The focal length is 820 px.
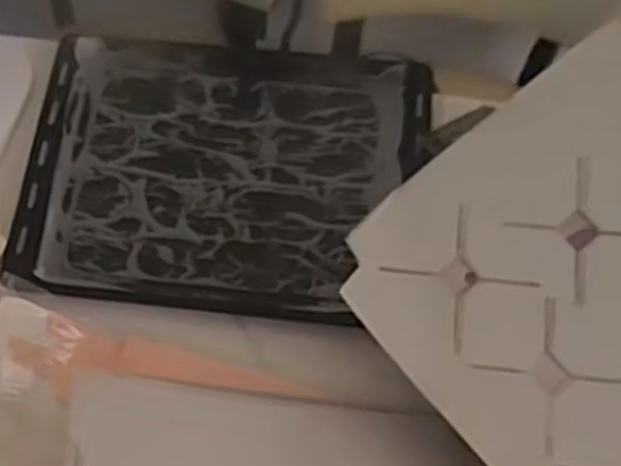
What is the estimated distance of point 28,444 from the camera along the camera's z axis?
64.5 cm

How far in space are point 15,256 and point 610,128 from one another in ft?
1.701

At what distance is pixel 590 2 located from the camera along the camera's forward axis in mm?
1142

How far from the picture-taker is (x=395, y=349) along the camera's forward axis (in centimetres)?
62.2

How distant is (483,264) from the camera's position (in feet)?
2.139

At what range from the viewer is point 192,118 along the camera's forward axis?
0.840 m

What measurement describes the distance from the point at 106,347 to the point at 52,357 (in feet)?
0.156

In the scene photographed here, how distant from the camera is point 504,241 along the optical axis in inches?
25.95

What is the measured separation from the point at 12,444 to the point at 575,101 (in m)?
0.534

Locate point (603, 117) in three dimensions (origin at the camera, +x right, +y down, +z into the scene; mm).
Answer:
(226, -87, 700)

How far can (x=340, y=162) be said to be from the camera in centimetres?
83.1

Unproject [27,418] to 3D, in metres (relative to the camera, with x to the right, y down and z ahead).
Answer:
(-0.239, 0.156, 0.650)

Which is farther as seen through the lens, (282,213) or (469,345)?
(282,213)

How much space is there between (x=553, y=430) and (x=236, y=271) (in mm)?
309

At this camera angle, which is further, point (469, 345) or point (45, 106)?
point (45, 106)

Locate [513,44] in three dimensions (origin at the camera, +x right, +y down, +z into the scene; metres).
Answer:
(0.272, -0.255, 1.227)

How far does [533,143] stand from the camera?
68.9 cm

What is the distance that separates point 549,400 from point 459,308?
3.66 inches

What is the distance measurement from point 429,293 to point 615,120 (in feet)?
0.681

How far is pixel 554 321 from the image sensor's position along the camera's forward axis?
0.645 m
